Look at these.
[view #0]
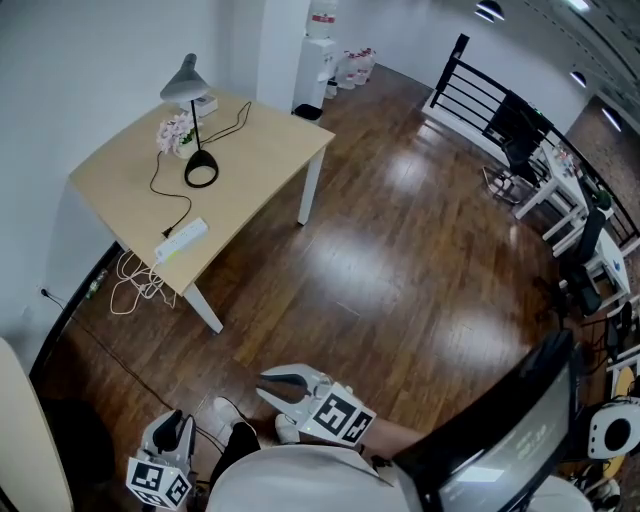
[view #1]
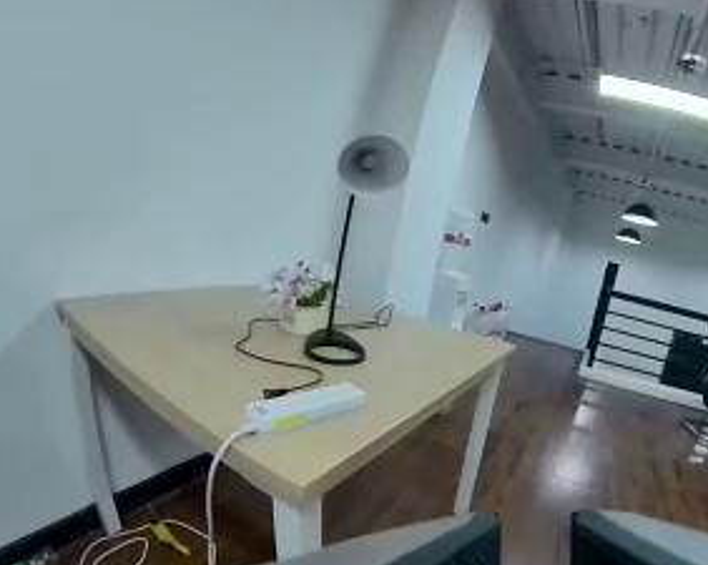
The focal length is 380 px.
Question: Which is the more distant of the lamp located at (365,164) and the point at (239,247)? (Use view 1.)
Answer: The point at (239,247).

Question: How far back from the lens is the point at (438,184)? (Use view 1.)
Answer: 1.93 m.

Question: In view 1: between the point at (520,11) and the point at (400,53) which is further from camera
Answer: The point at (520,11).

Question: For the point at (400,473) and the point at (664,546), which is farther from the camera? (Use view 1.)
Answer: The point at (400,473).

